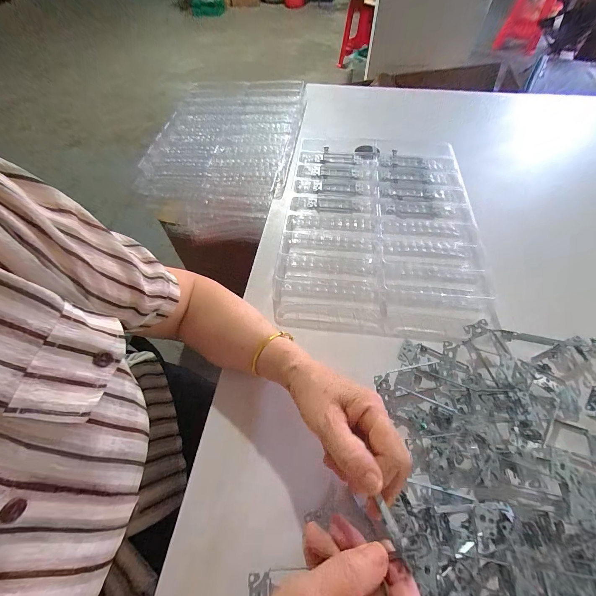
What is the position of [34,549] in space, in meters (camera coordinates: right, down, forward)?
(-0.172, 0.164, 0.179)

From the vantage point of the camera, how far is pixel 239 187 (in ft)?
2.012

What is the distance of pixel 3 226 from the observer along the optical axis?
0.625 ft

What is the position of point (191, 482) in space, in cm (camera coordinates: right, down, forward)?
(-12.4, 21.5, 32.2)

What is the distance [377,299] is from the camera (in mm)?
434

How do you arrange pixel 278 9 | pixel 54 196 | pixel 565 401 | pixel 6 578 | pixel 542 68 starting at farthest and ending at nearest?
1. pixel 278 9
2. pixel 542 68
3. pixel 565 401
4. pixel 54 196
5. pixel 6 578

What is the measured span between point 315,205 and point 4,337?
1.550 feet

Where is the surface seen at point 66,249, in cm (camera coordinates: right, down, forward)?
(-18.8, -4.0, 22.3)

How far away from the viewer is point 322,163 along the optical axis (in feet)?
1.932

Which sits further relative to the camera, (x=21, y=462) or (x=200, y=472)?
(x=200, y=472)

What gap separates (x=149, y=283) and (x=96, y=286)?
0.061 metres

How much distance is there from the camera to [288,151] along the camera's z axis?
61.8 centimetres

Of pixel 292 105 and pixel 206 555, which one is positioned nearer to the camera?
pixel 206 555

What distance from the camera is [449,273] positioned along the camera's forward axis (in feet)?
1.485

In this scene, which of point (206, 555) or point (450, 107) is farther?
point (450, 107)

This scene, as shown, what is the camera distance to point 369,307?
42.8 centimetres

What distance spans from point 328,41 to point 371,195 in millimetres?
2145

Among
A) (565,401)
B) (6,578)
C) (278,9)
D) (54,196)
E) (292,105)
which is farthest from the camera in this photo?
(278,9)

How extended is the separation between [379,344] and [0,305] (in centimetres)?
38.5

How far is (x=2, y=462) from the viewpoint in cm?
17.3

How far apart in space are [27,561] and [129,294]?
20.3 centimetres

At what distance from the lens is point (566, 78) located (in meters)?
1.769

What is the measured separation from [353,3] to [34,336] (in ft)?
6.654
